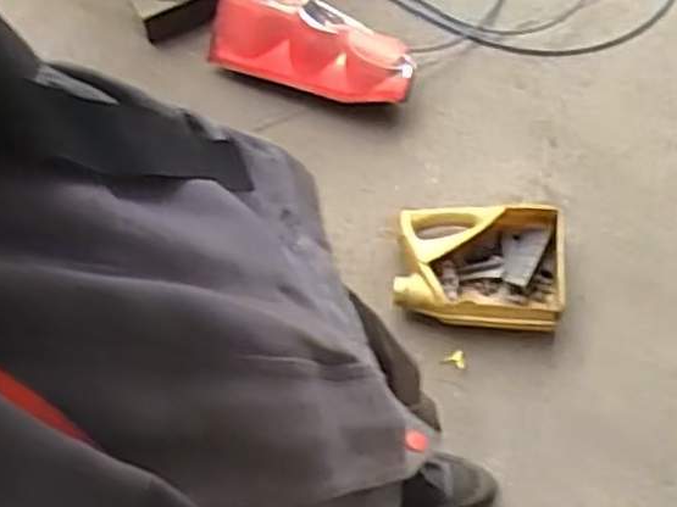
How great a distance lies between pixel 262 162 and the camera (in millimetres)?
531

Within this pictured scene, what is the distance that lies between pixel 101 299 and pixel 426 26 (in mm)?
1552

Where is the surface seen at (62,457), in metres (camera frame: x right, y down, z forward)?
(-0.085, 0.063, 0.256)

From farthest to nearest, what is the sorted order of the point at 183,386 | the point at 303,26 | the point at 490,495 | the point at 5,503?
the point at 303,26, the point at 490,495, the point at 183,386, the point at 5,503

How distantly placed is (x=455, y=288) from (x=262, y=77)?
591 mm

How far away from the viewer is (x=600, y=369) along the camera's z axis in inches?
56.20

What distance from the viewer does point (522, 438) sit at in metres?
1.387

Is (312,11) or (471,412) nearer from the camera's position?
(471,412)

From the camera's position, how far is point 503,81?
1678 millimetres

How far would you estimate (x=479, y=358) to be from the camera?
1.450m

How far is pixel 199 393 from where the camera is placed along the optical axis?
0.329 m

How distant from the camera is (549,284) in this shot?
1439 mm

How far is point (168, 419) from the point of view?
32.2 centimetres

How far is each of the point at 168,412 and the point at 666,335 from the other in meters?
1.297

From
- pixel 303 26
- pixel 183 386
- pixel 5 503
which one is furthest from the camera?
pixel 303 26

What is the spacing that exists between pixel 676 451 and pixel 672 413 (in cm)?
6.3

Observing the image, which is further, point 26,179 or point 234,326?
point 234,326

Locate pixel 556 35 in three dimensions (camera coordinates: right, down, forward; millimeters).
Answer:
(451, -449, 1708)

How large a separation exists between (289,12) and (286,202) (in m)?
1.166

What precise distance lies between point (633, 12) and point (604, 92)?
8.07 inches

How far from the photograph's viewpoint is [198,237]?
35.5 centimetres

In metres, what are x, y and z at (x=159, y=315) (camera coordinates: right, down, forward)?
(-0.066, 0.023, 0.305)

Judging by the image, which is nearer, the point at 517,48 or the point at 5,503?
the point at 5,503
